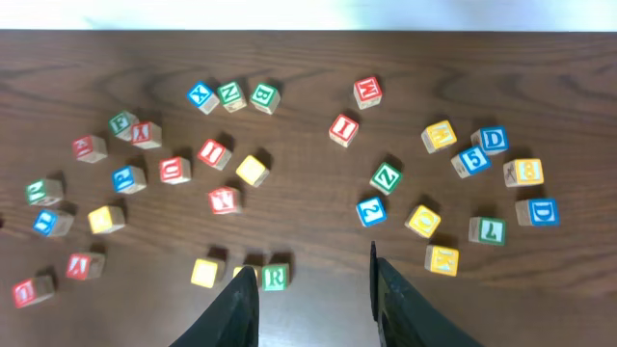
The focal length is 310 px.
Operator: What's the camera depth reading for pixel (379, 213) in meters? Tell me briefly.
Robot: I'd say 0.391 m.
Operator: What's the camera's distance to pixel (53, 214) in meters? Tell me briefly.
Robot: That's 0.446 m.
Operator: does the camera sit more than 0.6 m from pixel (365, 120)
Robot: no
